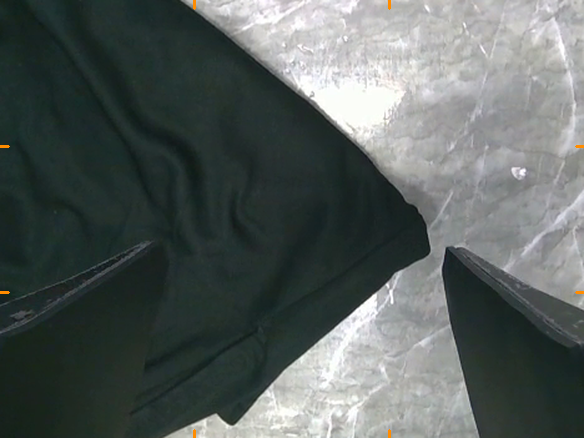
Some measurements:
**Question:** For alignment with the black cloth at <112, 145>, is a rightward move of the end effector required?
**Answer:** no

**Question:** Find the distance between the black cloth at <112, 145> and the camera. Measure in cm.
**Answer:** roughly 25.5 centimeters

